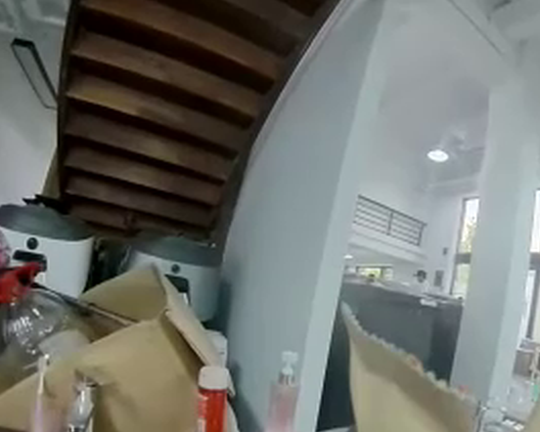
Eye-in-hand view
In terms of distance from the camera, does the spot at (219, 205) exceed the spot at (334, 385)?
yes

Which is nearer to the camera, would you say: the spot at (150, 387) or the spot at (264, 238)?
the spot at (150, 387)

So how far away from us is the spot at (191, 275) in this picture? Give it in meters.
1.68 meters

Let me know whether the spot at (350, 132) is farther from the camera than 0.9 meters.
yes

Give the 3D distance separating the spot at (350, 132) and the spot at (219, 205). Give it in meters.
1.68 meters

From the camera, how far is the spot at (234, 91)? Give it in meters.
2.00 meters

